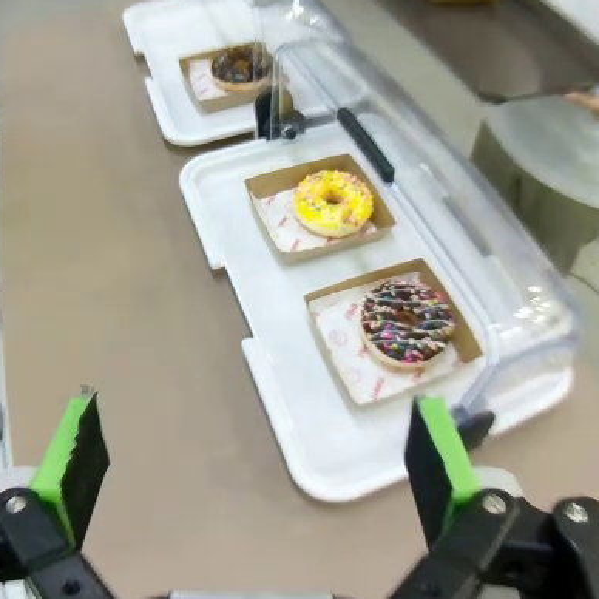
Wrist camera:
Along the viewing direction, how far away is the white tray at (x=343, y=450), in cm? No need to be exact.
48 cm
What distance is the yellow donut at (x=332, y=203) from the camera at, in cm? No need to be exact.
66 cm
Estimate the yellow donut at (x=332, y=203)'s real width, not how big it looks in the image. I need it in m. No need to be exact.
0.09 m
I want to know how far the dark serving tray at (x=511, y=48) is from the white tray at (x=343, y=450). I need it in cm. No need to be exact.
54 cm
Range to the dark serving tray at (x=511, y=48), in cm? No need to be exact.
63 cm
